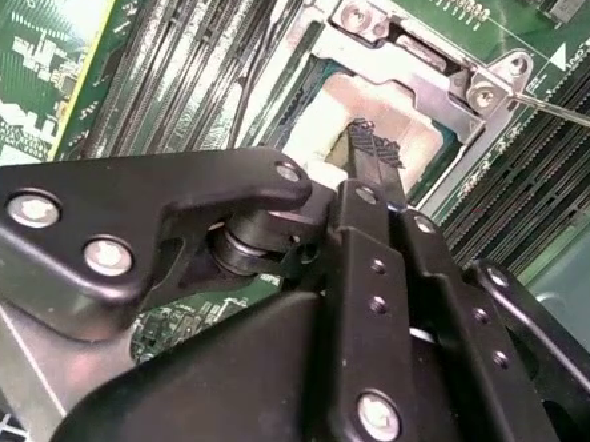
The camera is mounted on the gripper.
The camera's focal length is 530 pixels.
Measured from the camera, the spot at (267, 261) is 11.1cm away.
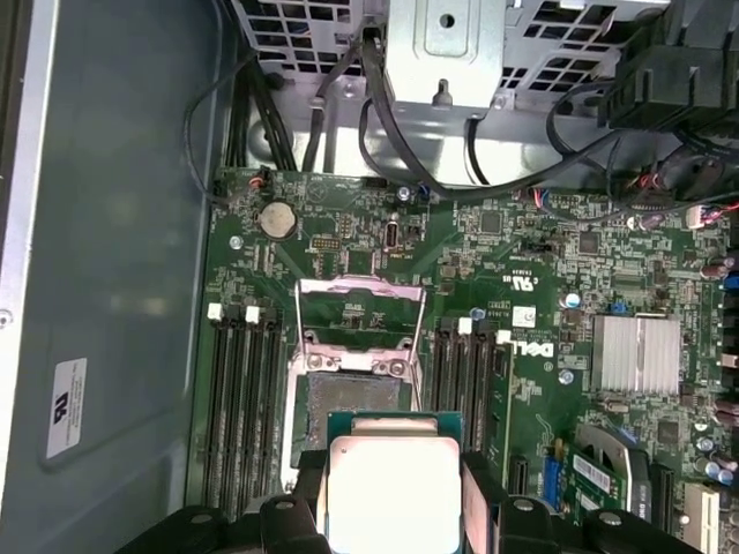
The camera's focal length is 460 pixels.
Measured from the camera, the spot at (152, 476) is 22.4cm away.
